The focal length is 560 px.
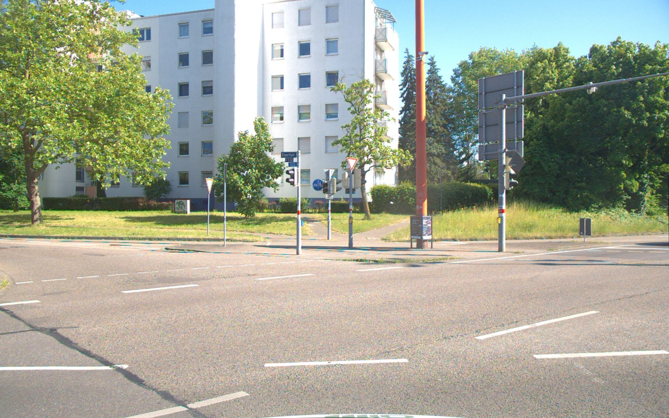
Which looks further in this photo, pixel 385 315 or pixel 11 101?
pixel 11 101

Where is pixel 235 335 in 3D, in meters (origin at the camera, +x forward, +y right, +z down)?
(7.17, -1.34, 1.58)

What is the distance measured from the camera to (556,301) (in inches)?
376

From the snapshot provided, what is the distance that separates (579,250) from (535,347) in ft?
53.1

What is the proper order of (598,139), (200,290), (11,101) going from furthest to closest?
1. (598,139)
2. (11,101)
3. (200,290)

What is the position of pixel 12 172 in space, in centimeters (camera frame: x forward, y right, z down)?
(4800, -2793, -264)

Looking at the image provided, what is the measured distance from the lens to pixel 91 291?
37.4 feet

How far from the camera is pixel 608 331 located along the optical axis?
7.11m

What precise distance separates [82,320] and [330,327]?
381cm

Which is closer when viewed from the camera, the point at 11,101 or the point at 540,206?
the point at 11,101

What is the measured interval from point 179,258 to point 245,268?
13.1 ft

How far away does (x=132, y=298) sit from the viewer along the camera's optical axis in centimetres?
1039

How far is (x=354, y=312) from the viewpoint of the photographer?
8.68m

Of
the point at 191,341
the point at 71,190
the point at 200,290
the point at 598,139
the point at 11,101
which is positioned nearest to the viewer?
the point at 191,341

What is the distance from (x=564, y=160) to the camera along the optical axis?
40482mm

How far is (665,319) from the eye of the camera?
781cm

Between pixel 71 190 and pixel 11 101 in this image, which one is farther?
pixel 71 190

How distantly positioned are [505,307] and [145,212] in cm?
4591

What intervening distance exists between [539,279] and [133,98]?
2643cm

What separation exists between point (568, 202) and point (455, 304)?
3322 cm

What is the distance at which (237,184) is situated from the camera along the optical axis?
1473 inches

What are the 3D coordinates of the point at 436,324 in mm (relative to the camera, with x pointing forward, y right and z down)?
(7683, 1319, 1553)

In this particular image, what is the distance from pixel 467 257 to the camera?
1867cm
